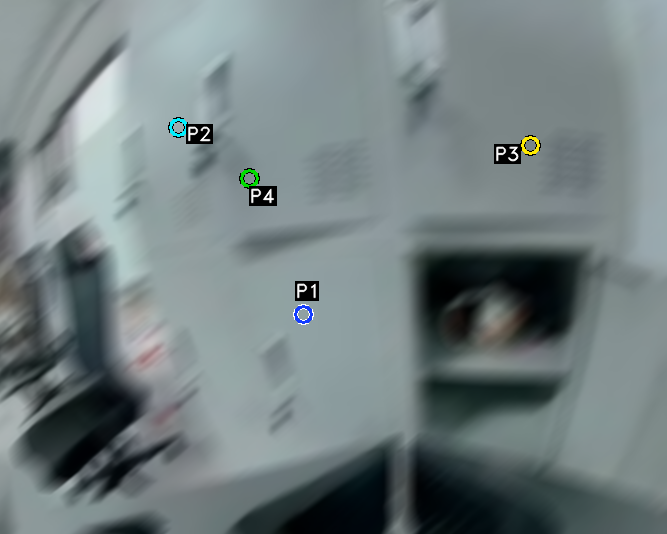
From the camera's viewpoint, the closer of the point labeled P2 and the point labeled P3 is the point labeled P3.
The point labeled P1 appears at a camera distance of 0.44 m.
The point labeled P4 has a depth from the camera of 0.40 m.
